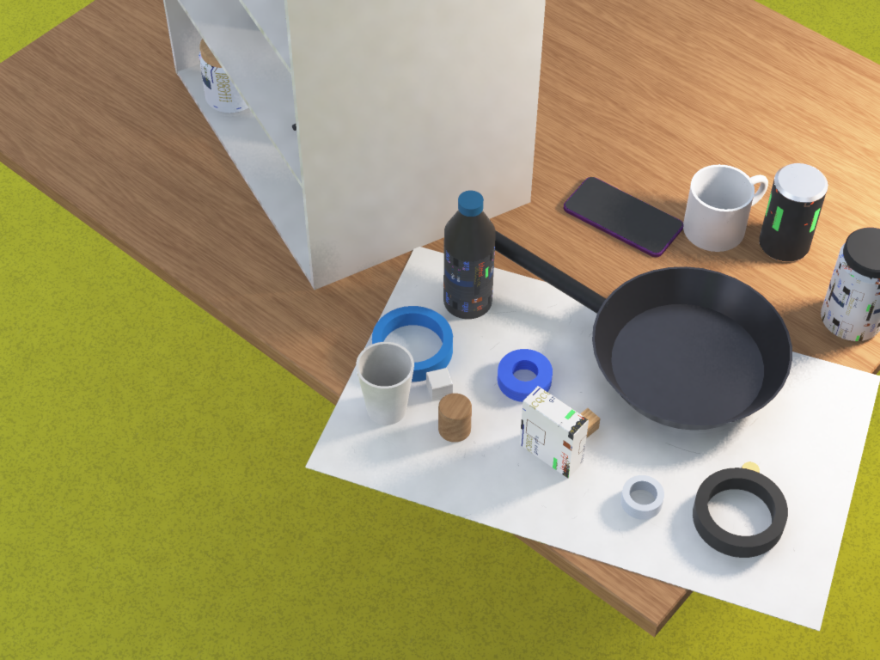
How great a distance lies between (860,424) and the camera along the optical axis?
6.071ft

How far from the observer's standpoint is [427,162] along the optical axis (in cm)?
190.4

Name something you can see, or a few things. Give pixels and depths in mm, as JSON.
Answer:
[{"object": "pan", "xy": [680, 341], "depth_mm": 1921}, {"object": "phone", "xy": [623, 216], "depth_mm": 2043}]

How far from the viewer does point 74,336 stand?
2.92 metres

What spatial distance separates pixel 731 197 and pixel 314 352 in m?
0.59

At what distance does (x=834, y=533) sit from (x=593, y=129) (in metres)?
0.69

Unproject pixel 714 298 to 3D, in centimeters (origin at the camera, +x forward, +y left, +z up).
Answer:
(194.6, -34.4, 3.9)

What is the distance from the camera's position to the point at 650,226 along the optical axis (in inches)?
80.04

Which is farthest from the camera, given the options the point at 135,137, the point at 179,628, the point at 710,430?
the point at 179,628

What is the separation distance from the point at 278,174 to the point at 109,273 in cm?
102.6

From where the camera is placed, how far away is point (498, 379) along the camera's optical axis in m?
1.87

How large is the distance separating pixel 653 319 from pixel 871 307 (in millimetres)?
263

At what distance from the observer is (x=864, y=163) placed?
2116mm

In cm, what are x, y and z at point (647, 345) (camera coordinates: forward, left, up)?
(191.7, -25.6, -1.9)

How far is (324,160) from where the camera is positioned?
5.931 ft

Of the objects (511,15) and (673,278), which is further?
(673,278)

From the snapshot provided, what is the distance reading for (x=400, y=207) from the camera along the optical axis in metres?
1.94

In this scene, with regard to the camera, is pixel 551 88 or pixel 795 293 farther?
pixel 551 88
